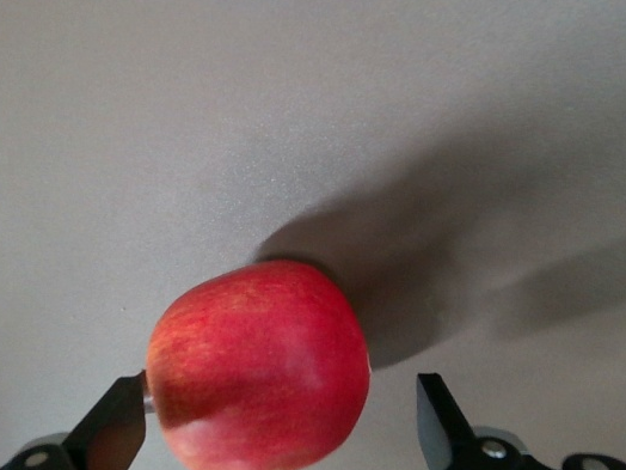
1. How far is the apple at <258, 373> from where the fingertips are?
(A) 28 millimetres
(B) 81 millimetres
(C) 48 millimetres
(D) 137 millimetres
(A)
